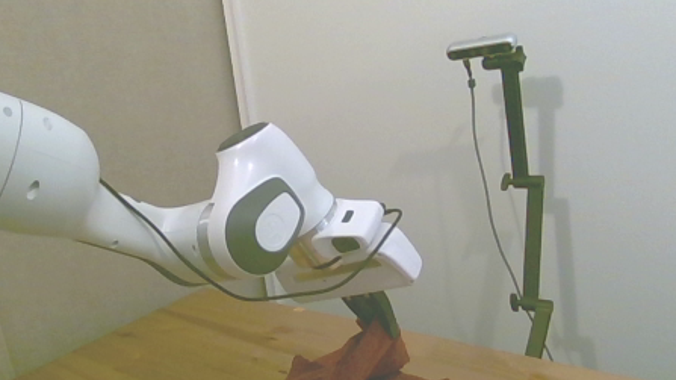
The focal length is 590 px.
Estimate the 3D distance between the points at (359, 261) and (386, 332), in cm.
13.9
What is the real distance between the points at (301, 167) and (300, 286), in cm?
19.3
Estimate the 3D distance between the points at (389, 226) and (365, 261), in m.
0.053
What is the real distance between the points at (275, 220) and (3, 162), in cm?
26.8
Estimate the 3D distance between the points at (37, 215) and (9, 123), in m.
0.074
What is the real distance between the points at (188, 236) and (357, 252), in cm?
19.5
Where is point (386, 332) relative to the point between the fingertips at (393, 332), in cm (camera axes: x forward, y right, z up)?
-1.1, -1.2, 0.2
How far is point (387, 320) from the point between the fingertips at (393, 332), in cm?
3.7
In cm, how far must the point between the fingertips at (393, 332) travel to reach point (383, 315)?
4.8
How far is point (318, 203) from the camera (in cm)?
68.3
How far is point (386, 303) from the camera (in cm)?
78.0
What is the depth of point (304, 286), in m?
0.787
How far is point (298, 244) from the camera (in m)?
0.693
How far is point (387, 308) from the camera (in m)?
0.782
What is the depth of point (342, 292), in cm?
76.5
